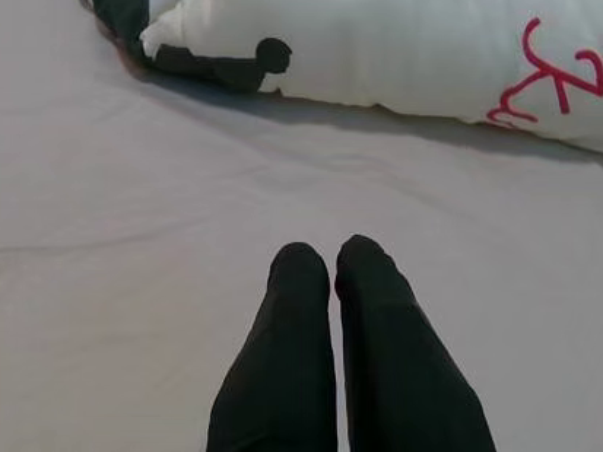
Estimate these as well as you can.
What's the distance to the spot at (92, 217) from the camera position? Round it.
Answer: about 0.23 m
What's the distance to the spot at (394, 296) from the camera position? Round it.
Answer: about 0.08 m
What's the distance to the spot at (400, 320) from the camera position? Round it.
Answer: about 0.08 m
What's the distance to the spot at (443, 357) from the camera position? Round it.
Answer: about 0.07 m
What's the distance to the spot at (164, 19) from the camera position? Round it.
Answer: about 0.28 m
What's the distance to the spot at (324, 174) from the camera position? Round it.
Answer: about 0.26 m
